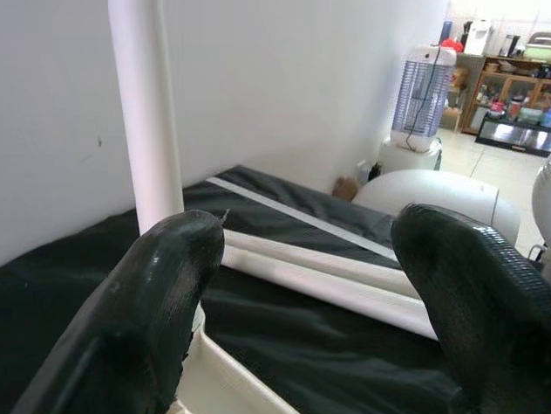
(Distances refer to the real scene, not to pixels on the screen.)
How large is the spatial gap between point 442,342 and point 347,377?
319 millimetres

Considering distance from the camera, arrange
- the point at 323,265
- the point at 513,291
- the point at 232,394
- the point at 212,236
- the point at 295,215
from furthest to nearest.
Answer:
the point at 295,215 → the point at 323,265 → the point at 232,394 → the point at 212,236 → the point at 513,291

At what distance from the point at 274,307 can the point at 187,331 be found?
0.37m

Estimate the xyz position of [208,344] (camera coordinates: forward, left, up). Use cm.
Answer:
(33.2, 6.2, -12.9)

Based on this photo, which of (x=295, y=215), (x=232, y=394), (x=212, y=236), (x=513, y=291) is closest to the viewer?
(x=513, y=291)

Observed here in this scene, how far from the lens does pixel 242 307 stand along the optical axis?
16.93 inches

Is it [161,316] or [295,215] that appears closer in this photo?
[161,316]

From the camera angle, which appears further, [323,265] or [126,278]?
[323,265]

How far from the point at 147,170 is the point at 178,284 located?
0.20 m

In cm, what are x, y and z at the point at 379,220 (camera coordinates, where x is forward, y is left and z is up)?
(63.8, -18.8, -2.5)

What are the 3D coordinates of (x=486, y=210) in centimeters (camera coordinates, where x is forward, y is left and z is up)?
(107.1, -64.2, -0.9)

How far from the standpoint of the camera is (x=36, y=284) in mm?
443

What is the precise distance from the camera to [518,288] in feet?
0.20

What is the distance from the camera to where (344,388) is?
1.149 feet

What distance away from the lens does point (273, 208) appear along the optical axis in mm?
665

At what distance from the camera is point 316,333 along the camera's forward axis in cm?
40.5

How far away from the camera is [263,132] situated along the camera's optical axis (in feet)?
2.72

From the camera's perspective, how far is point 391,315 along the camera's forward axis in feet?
1.35

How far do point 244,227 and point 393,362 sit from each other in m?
0.31

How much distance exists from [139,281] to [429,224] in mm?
64

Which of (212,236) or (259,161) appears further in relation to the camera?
(259,161)

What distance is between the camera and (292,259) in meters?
0.47

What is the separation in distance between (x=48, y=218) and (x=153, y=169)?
0.32 meters
